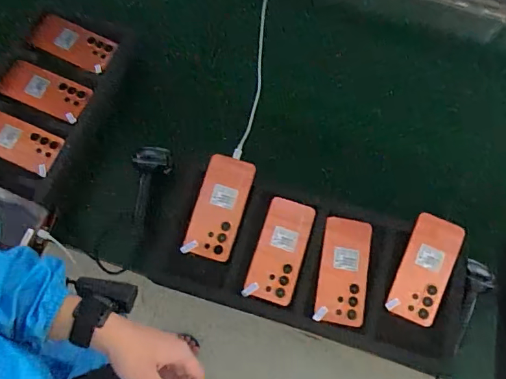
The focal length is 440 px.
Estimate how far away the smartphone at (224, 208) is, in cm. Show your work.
Edge pixels: (235, 158), (203, 257)
Actual span across the line of sight ~ 17.6 cm
Span in pixels = sqrt((235 - 203)**2 + (257 - 158)**2) = 104 px
Distance from the camera = focal length * actual span / span in pixels = 440 * 17.6 / 104 = 74.5 cm
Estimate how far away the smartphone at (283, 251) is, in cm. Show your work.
Edge pixels: (293, 200), (265, 300)
Actual span across the line of sight ~ 17.4 cm
Span in pixels = sqrt((293 - 265)**2 + (300 - 200)**2) = 104 px
Distance from the camera = focal length * actual span / span in pixels = 440 * 17.4 / 104 = 73.6 cm
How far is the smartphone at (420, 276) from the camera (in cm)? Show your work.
Edge pixels: (444, 219), (406, 319)
Actual span across the line of sight ~ 17.5 cm
Span in pixels = sqrt((444 - 406)**2 + (319 - 219)**2) = 107 px
Distance from the camera = focal length * actual span / span in pixels = 440 * 17.5 / 107 = 72.0 cm
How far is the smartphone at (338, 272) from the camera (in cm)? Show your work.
Edge pixels: (350, 219), (337, 324)
Actual span across the line of sight ~ 17.5 cm
Span in pixels = sqrt((350 - 337)**2 + (324 - 219)**2) = 106 px
Distance from the camera = focal length * actual span / span in pixels = 440 * 17.5 / 106 = 72.6 cm
